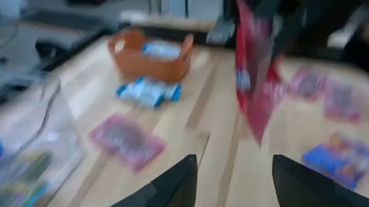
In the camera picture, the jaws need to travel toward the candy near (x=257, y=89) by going up.
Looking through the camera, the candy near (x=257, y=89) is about 4 inches away.
